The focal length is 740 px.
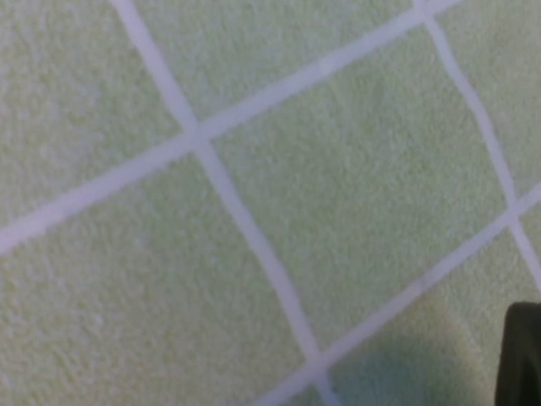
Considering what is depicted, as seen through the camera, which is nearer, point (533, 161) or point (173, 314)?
point (173, 314)

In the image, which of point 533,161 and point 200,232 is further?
point 533,161

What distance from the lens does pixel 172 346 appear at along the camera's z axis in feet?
0.33

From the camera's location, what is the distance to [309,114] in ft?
0.37

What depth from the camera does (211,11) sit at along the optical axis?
0.11 m

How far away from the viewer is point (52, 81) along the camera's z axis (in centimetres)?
9.7

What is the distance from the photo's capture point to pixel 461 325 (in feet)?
0.41

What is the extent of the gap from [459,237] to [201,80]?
5.1 centimetres

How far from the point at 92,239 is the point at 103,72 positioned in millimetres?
22

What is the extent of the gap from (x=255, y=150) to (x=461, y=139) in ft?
0.13

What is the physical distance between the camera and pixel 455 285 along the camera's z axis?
0.408ft

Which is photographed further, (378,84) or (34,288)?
(378,84)

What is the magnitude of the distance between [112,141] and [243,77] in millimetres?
22

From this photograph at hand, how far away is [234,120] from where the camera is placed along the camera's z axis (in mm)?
107

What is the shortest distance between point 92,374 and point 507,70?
0.09m

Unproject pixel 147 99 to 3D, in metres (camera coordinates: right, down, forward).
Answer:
(-0.017, -0.014, 0.102)

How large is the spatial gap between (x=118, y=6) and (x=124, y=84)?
0.01 metres

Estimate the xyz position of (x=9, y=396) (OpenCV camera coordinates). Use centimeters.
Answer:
(-3.2, 2.4, 9.1)

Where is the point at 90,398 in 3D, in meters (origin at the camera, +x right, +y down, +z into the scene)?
(-0.023, 0.025, 0.095)

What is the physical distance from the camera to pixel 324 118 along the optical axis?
11.4cm

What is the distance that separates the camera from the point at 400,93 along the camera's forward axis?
0.395ft
